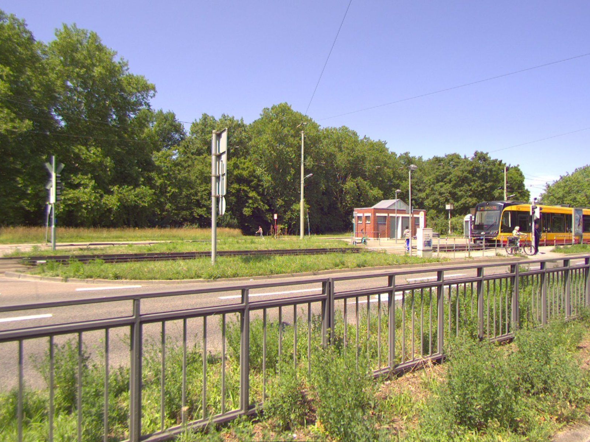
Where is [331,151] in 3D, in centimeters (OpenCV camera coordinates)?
(732, -1343, 7287)

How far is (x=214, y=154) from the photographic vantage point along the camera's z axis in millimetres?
12420

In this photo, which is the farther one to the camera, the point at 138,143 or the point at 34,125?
the point at 138,143

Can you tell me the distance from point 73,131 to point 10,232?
16.2 m

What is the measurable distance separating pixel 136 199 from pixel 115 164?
5.60 meters

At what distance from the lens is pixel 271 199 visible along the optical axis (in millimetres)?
59181

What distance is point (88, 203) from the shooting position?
113 ft

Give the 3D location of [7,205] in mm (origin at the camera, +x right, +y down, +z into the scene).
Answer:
(-25445, -1345, 31702)

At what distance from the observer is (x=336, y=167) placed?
7467 cm

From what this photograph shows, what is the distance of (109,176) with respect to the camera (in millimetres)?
42157

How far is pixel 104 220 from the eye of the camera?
38.4 m

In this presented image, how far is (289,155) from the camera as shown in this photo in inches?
2338

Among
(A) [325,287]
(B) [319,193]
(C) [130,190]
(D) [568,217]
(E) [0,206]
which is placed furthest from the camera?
(B) [319,193]

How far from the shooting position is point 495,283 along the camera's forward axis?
5228 millimetres

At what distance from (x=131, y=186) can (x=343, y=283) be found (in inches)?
1487

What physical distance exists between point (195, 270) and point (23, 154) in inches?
1299

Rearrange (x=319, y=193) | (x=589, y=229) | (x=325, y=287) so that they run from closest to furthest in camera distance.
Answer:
1. (x=325, y=287)
2. (x=589, y=229)
3. (x=319, y=193)

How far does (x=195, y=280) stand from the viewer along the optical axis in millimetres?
9996

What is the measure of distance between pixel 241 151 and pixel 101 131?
25.9 metres

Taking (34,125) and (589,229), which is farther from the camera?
(34,125)

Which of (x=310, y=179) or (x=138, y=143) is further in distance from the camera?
(x=310, y=179)

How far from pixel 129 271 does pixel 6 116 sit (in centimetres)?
3031

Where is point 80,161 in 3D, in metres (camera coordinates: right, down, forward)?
(-22.48, -5.97, 37.77)
